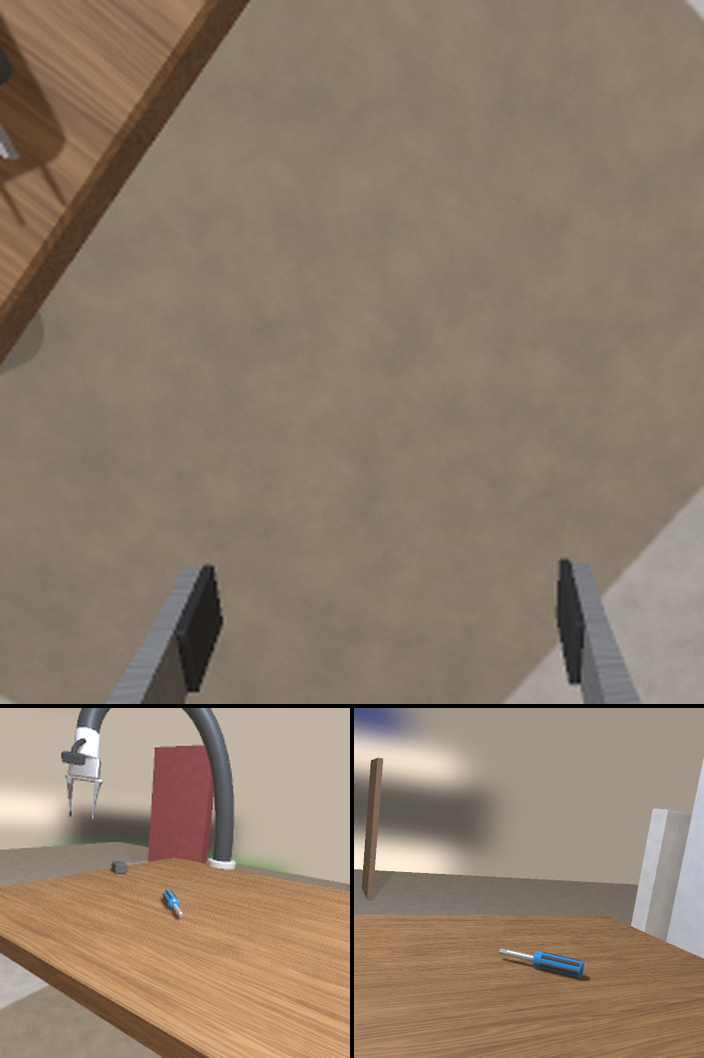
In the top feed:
lens-to-point (119, 315) distance ... 97.8 centimeters
depth reading for point (652, 268) ... 92.7 centimeters
depth to point (408, 564) ... 100.9 centimeters
point (611, 456) camera depth ... 96.8 centimeters
point (376, 599) distance from point (611, 456) ... 33.4 centimeters
point (376, 599) camera distance ... 102.1 centimeters
